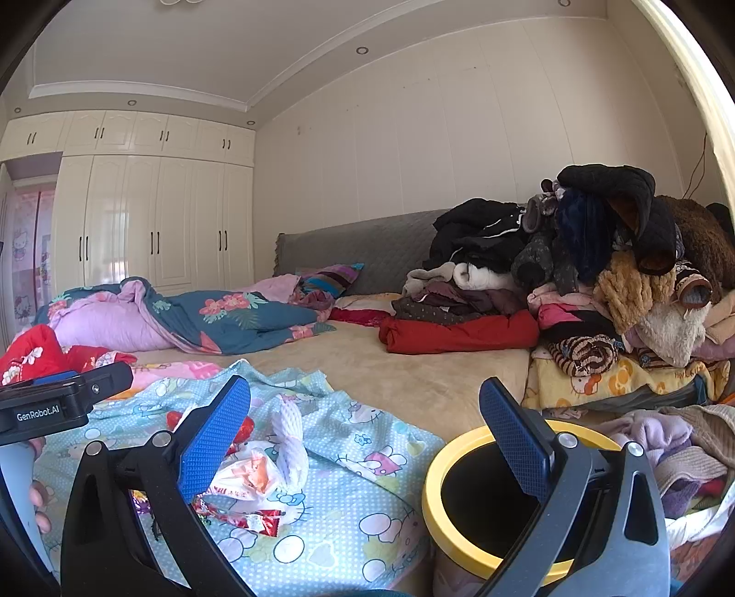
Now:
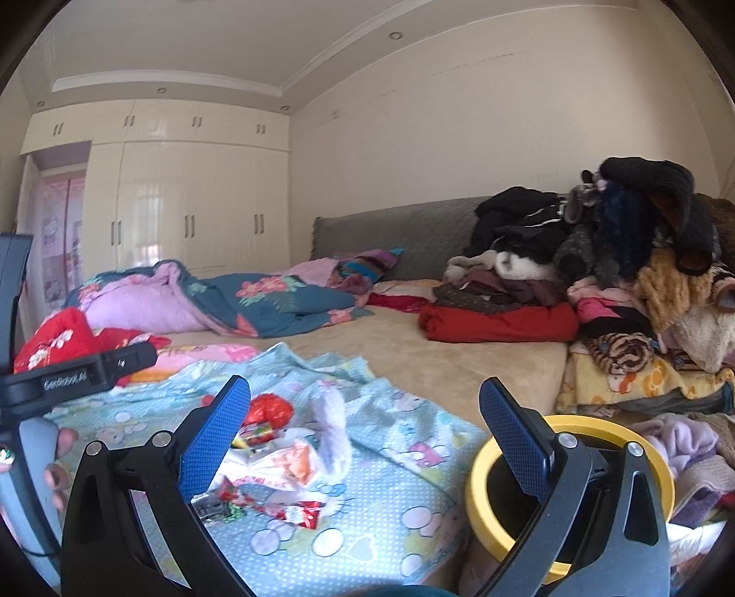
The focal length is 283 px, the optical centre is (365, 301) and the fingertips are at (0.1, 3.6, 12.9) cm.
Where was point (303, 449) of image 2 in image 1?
[260, 460]
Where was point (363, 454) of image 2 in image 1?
[320, 465]
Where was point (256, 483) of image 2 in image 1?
[218, 494]
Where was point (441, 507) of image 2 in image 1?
[399, 514]
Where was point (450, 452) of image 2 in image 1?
[406, 460]
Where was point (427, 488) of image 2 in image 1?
[384, 496]
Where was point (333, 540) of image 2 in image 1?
[293, 547]
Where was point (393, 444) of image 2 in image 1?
[349, 454]
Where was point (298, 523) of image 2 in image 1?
[259, 531]
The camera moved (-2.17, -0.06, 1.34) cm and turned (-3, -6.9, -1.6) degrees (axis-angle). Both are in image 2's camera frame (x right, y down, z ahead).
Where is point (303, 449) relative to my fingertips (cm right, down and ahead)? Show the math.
Same point in image 1: (260, 460)
Lens distortion: too large to triangulate
Depth ~ 27.2 cm
Right of the camera ~ -6.7 cm
Down from the camera ~ 16.0 cm
From the fingertips = (right, down, depth) - fingertips = (-6.7, 16.0, 27.2) - (0.1, 3.6, 12.9) = (-6.8, 12.4, 14.3) cm
Between the fingers? no
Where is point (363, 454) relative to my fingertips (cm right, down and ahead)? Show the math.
Same point in image 1: (320, 465)
Lens distortion: too large to triangulate
Depth ~ 33.6 cm
Right of the camera ~ -0.3 cm
Down from the camera ~ 20.4 cm
From the fingertips = (right, down, depth) - fingertips = (-0.3, 20.4, 33.6) - (0.1, 3.6, 12.9) = (-0.4, 16.8, 20.7) cm
Between the fingers? no
